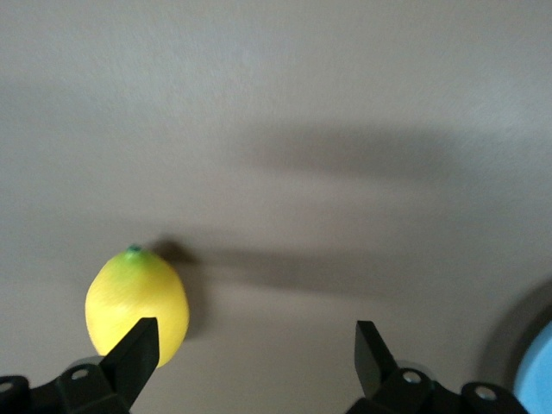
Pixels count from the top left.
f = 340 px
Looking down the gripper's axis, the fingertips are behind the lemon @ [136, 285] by 5.0 cm.
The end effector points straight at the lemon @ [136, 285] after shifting 8.1 cm to the left and 1.0 cm up.
